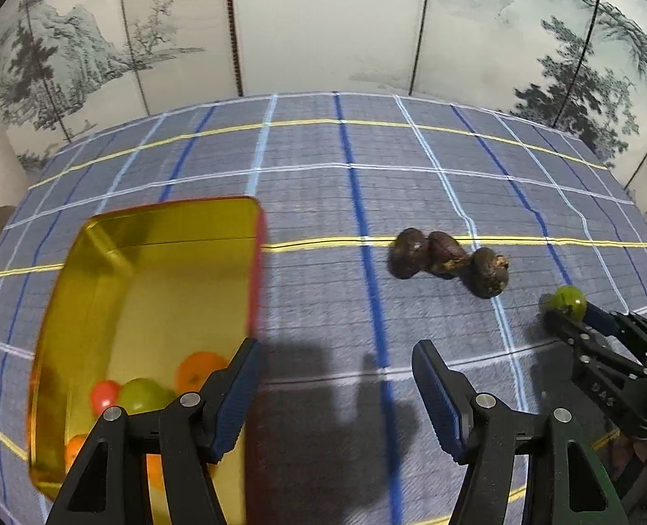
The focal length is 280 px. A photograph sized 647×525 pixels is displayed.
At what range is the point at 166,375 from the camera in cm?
16.6

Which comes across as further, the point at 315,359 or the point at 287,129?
the point at 287,129

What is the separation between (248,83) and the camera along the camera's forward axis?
667 millimetres

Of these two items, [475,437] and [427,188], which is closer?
[475,437]

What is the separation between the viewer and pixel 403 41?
22.50 inches

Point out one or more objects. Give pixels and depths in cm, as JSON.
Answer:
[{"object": "tin", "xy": [150, 243], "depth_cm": 22.7}]

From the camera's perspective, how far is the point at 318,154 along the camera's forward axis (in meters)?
0.308

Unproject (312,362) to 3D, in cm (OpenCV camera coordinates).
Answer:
(-0.8, 6.5, 17.6)

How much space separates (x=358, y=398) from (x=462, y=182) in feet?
0.834

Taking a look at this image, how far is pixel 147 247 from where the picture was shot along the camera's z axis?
227 millimetres

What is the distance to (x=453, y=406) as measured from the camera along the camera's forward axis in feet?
0.224

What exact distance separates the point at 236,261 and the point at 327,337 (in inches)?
3.76

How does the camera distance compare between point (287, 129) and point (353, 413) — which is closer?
point (353, 413)

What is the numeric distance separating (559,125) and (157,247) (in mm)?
1069

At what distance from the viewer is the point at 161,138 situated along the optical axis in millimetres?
354

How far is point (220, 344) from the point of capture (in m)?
0.182

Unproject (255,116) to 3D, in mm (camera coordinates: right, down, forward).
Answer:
(-102, -215, 371)

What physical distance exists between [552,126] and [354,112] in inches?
29.78
